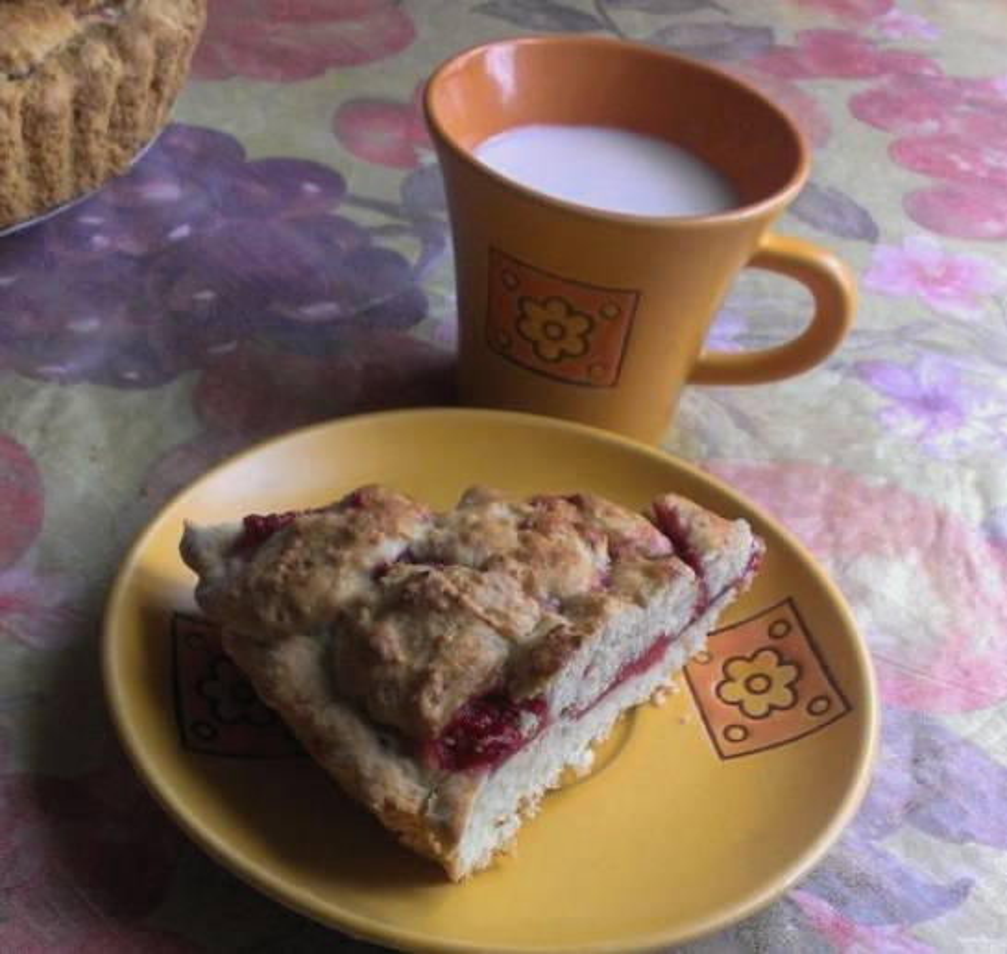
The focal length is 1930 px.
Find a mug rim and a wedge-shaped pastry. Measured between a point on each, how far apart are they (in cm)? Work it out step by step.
Mug rim: at (612, 215), depth ≈ 39.3 cm
Wedge-shaped pastry: at (464, 642), depth ≈ 34.6 cm
Offset in the image plane ≈ 8.8 cm
Depth offset = 39.3 − 34.6 = 4.7 cm
Distance = √(offset in the image plane² + depth offset²) = √(8.8² + 4.7²) = 10.0 cm
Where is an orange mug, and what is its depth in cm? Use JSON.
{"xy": [605, 265], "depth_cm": 40.2}
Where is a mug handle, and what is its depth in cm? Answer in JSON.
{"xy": [812, 337], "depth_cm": 43.2}
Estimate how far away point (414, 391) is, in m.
0.458
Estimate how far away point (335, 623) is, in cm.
35.2
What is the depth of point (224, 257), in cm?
48.6
